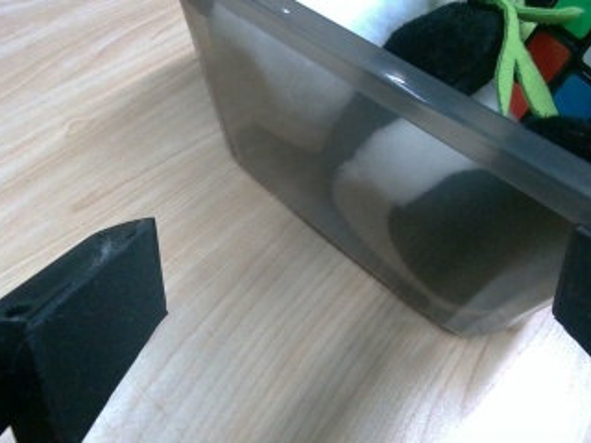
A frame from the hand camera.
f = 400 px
Q: State how much farther from the camera the surface at (475, 305) is than the surface at (324, 87). Answer in centimeters. Just the number.
A: 2.2
Q: Please tell me the depth of the surface at (375, 329) as seen from the camera. Answer in centimeters. Just the number.
A: 19.5
Q: Please tell me the depth of the surface at (141, 150) as seen from the camera. Answer in centimeters. Just the number.
A: 26.2
Q: Where along the depth axis is the surface at (396, 30), counting from the camera? Answer in centimeters. Just the number.
A: 14.1
Q: Distance of the surface at (196, 340) from the lens? Answer in centimeters. Just the number.
A: 19.3
Q: From where this photo was taken, how far away is the surface at (564, 83)? Answer in centimeters. Just the number.
A: 12.6
